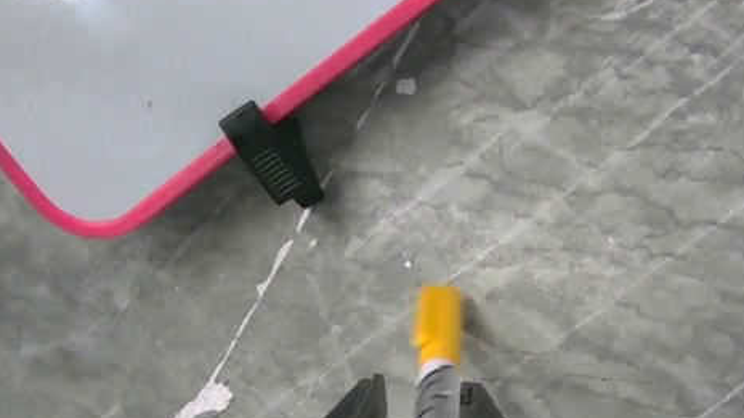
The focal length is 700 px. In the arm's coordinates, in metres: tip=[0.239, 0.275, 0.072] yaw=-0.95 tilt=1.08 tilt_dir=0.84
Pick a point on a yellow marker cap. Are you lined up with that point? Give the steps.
Yellow marker cap: pixel (436, 332)
Where the gripper would land if lowered straight down: (451, 399)
Offset right in the image ≈ -0.015 m
Offset up in the image ≈ 0.020 m
Image right, in the arm's axes = (cos(yaw), sin(yaw)) = (cos(-0.95), sin(-0.95)) = (0.582, -0.813)
Image up, in the arm's axes = (-sin(yaw), cos(yaw)) = (0.813, 0.582)
Move = offset right × image right + offset up × image up = -0.015 × (0.582, -0.813) + 0.020 × (0.813, 0.582) = (0.008, 0.024) m
Target = tip + move = (0.239, 0.275) + (0.008, 0.024) = (0.247, 0.299) m
Distance to move = √(0.008² + 0.024²) = 0.025 m
Lined up (within 0.02 m)? 0.025 ≥ 0.02, so no
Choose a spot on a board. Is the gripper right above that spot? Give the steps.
Board: pixel (92, 39)
Where the gripper would land if lowered straight down: (451, 399)
Offset right in the image ≈ -0.113 m
Offset up in the image ≈ 0.110 m
Image right, in the arm's axes = (cos(yaw), sin(yaw)) = (cos(-0.95), sin(-0.95)) = (0.582, -0.813)
Image up, in the arm's axes = (-sin(yaw), cos(yaw)) = (0.813, 0.582)
Move = offset right × image right + offset up × image up = -0.113 × (0.582, -0.813) + 0.110 × (0.813, 0.582) = (0.024, 0.156) m
Target = tip + move = (0.239, 0.275) + (0.024, 0.156) = (0.263, 0.431) m
Distance to move = √(0.024² + 0.156²) = 0.158 m
Lined up (within 0.02 m)? 0.158 ≥ 0.02, so no
